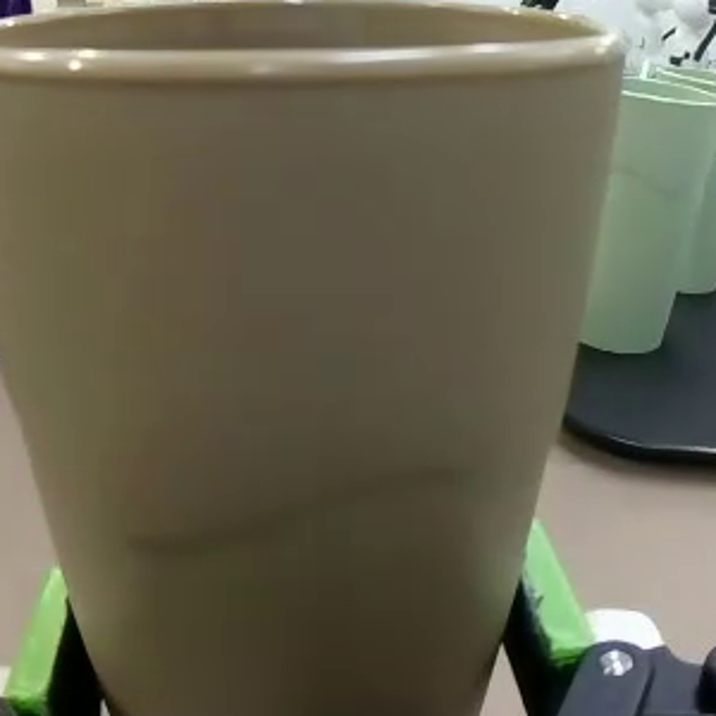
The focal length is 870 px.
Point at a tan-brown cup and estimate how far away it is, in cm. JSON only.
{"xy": [282, 235], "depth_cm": 6.3}
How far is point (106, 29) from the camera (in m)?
0.099
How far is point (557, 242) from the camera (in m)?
0.074
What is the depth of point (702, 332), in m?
0.514
